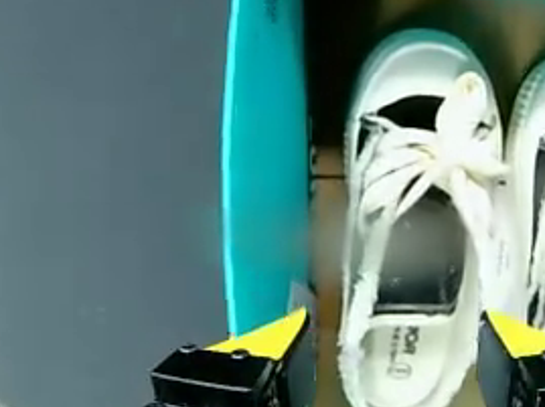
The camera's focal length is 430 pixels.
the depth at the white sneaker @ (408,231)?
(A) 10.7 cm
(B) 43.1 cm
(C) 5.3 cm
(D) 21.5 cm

D

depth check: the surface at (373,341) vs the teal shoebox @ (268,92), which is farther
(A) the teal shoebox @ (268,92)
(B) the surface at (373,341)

B

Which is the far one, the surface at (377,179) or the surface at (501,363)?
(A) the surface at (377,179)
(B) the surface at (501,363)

A

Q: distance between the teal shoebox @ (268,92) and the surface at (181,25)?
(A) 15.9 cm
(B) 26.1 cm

A

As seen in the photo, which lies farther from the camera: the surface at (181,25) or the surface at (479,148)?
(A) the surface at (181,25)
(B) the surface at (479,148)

A

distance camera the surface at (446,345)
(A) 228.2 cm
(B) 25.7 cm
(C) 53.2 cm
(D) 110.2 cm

B

